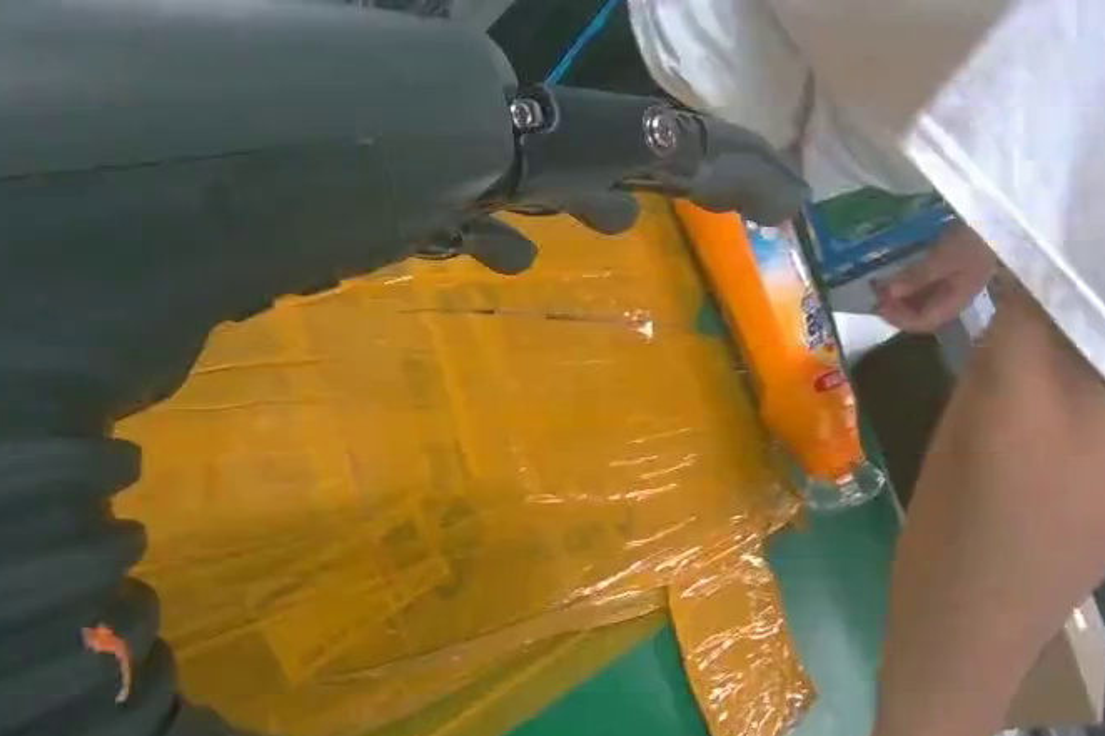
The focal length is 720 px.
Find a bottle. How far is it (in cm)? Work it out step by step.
Location: (751, 257)
Endpoints: (746, 360), (831, 325)
Apparent size = sqrt((831 - 746)^2 + (360 - 325)^2) = 92 px
Actual size ≈ 7.3 cm
Depth = focal length * actual size / apparent size = 720 * 7.3 / 92 = 57.1 cm
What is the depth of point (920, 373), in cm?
81.5
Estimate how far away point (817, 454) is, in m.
0.570
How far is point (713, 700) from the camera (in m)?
0.419
